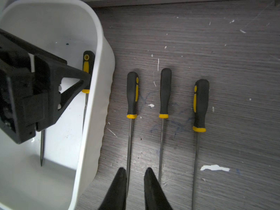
Before approaching the loose file near (132, 94), the arm must first move 0.8 cm left and 2.9 cm up.
Counting only the direction the gripper points, the loose file near (132, 94) is ahead of the jaw tips by 8.7 cm.
